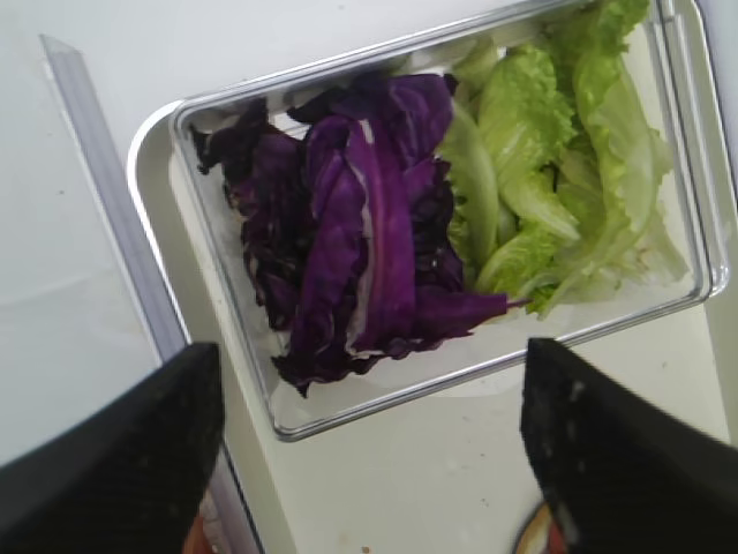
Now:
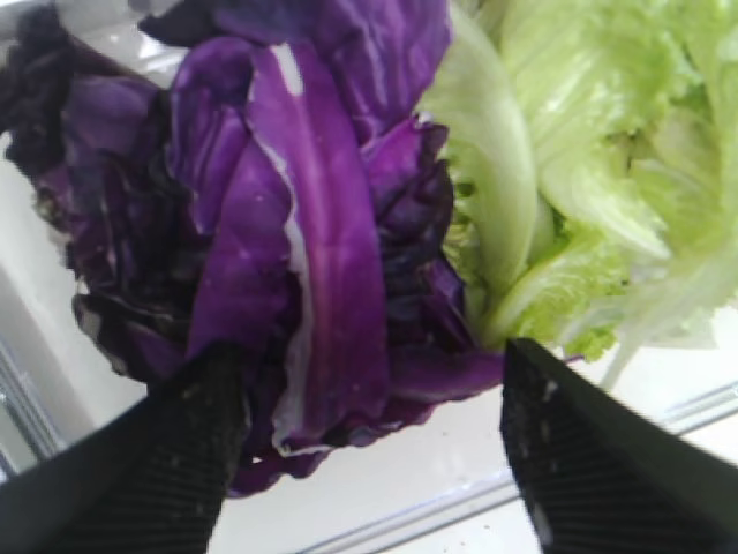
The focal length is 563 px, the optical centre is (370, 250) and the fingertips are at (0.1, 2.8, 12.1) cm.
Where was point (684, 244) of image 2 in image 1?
[590, 233]
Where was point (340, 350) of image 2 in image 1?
[388, 281]
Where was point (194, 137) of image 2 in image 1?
[316, 166]
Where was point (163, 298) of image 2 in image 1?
[291, 255]
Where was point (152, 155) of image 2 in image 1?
[294, 175]
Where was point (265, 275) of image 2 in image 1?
[349, 239]
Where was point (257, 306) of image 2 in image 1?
[343, 257]
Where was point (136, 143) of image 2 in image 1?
[287, 167]
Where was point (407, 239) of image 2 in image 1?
[427, 222]
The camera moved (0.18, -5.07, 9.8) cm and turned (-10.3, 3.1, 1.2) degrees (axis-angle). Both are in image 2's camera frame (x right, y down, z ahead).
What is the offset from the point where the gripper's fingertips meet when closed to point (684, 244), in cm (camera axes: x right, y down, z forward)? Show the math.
Same point in image 1: (590, 233)
Lens distortion: small
Corrected for the turn = (590, 233) rotated by (10.3, -3.1, -1.2) degrees = (559, 127)
Disparity in x = 559 - 684 = -125 px
Pixels from centre = 559 - 370 = 189 px
Depth = (focal length × move right - pixels from centre × move ahead) / disparity = (563 × 0.18 - 189 × 9.8) / (-125) = (101.34 - 1852.2) / (-125) = -1750.86 / (-125) = 14.0 cm
Right of the camera = (x - centre x) × depth / focal length = (684 - 370) × 14.0 / 563 = 7.8 cm
Down from the camera = (y - centre y) × depth / focal length = (244 - 250) × 14.0 / 563 = -0.1 cm
Offset = (right, down, depth) - fingertips = (7.8, -0.1, 14.0) - (0.1, 2.8, 12.1) = (7.7, -2.9, 1.9) cm
Would the fingertips close on that exact spot? no
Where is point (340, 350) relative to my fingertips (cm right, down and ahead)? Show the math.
Same point in image 1: (388, 281)
Lens distortion: small
Corrected for the turn = (388, 281) rotated by (10.3, -3.1, -1.2) degrees = (357, 179)
Disparity in y = 179 - 350 = -171 px
Pixels from centre = 179 - 250 = -71 px
Depth = (focal length × move down - pixels from centre × move ahead) / disparity = (563 × (-5.07) - (-71) × 9.8) / (-171) = (-2854.41 - (-695.8)) / (-171) = -2158.61 / (-171) = 12.6 cm
Right of the camera = (x - centre x) × depth / focal length = (340 - 370) × 12.6 / 563 = -0.7 cm
Down from the camera = (y - centre y) × depth / focal length = (350 - 250) × 12.6 / 563 = 2.2 cm
Offset = (right, down, depth) - fingertips = (-0.7, 2.2, 12.6) - (0.1, 2.8, 12.1) = (-0.8, -0.6, 0.5) cm
Would the fingertips close on that exact spot? maybe
